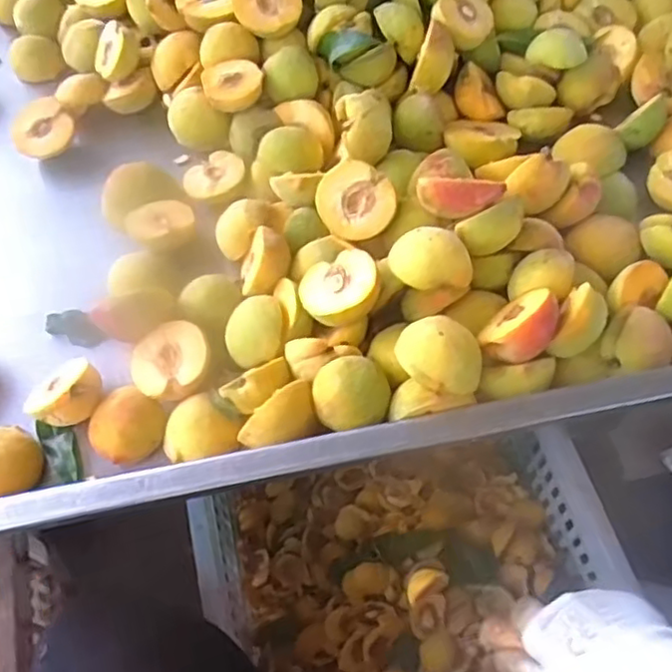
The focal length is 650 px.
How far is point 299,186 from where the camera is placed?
0.534 meters

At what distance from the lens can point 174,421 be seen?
18.72 inches

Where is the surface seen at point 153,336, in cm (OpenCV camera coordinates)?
(-14.1, 0.0, 50.4)

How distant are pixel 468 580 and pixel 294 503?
202 mm

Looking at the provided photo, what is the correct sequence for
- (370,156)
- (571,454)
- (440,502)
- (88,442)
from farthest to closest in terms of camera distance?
(440,502) → (571,454) → (370,156) → (88,442)

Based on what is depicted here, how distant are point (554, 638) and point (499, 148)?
0.384 metres

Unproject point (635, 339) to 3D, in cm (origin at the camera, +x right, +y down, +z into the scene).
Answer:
(21.6, 0.3, 47.1)

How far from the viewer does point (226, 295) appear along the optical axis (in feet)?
1.721

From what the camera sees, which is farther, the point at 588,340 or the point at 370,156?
the point at 370,156

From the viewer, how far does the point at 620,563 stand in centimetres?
54.9

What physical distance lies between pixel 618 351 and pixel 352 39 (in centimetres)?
34.4

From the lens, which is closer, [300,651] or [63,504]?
[63,504]

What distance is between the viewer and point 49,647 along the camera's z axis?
45.3 cm

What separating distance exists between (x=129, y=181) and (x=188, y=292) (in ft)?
0.460

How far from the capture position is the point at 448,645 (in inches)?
22.73

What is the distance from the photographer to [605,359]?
1.540ft

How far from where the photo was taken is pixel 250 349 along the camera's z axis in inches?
18.94

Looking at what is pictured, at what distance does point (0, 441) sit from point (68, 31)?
0.448 metres

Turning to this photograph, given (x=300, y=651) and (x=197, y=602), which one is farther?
(x=300, y=651)

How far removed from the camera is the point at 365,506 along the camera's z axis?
680 mm

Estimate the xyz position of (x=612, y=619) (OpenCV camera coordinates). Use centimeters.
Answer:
(16.2, 16.6, 38.2)

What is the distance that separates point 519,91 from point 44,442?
502 mm

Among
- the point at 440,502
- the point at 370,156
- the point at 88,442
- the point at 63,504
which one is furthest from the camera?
the point at 440,502
